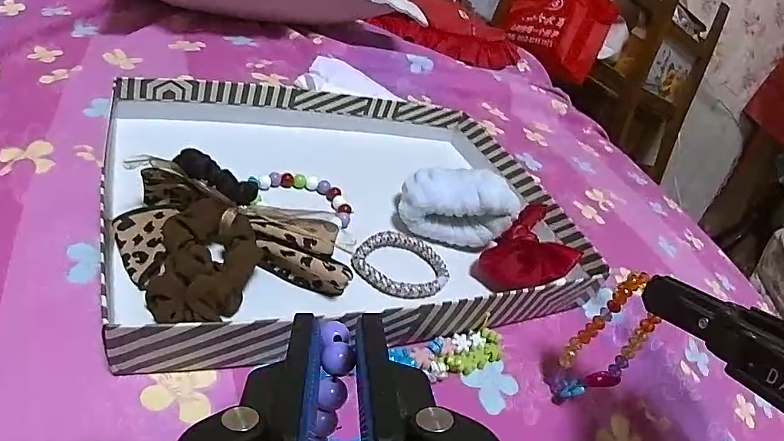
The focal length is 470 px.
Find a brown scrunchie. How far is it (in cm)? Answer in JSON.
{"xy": [193, 288], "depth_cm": 20.4}
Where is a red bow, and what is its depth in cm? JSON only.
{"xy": [516, 261], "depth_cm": 30.8}
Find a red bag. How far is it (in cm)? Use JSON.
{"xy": [559, 25], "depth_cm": 117.3}
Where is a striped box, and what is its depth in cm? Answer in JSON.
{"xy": [218, 343], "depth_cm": 18.6}
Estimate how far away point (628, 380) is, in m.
0.27
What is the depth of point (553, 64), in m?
1.15
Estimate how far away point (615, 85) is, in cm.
114.1
